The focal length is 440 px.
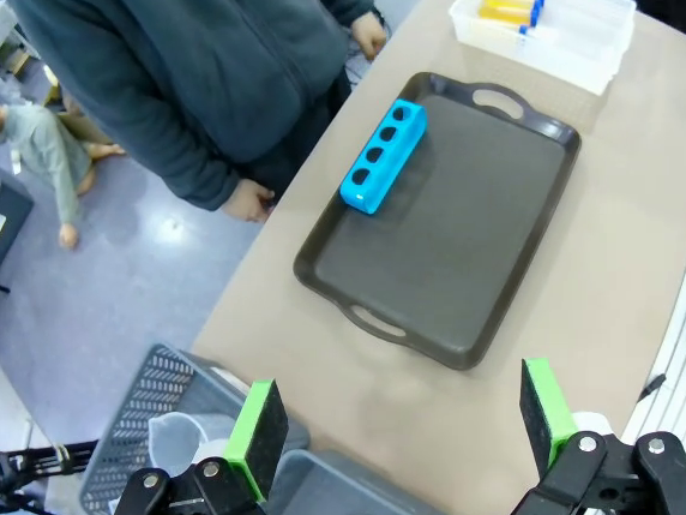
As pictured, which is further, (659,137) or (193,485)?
(659,137)

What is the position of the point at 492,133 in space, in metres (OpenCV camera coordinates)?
(0.226, -0.188, 0.618)

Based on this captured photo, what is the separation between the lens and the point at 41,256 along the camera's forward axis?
6.780 ft

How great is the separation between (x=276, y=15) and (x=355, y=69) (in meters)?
1.350

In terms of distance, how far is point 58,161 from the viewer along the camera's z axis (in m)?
1.773

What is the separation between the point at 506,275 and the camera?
552mm

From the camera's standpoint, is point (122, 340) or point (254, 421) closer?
point (254, 421)

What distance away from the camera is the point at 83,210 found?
2061 mm

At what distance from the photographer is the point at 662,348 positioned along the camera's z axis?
1.884 feet

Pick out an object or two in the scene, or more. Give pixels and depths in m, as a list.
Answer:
- tubes (513, 3): 0.662 m

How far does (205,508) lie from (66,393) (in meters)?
2.206

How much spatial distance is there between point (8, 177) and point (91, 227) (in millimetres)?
872

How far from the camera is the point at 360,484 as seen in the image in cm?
40.9

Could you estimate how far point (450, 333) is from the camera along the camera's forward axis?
0.549m

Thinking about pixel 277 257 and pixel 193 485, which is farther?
pixel 277 257

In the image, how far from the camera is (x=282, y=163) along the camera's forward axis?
77.8 cm

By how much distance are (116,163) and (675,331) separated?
2.416m

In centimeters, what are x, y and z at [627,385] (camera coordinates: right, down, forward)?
(37.2, 16.9, 46.9)
